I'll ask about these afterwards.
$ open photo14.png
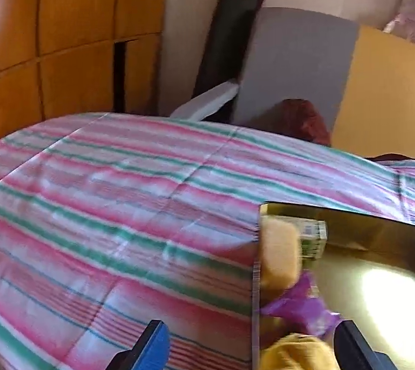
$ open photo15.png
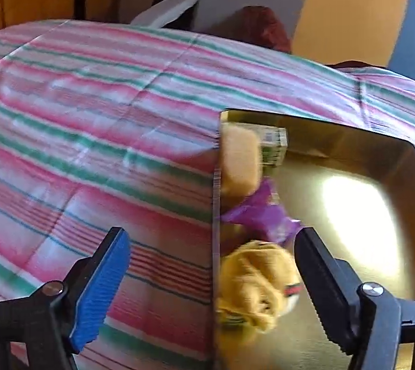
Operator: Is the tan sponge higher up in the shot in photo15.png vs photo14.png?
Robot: Yes.
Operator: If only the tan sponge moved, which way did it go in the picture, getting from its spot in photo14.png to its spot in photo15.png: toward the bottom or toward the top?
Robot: Toward the top.
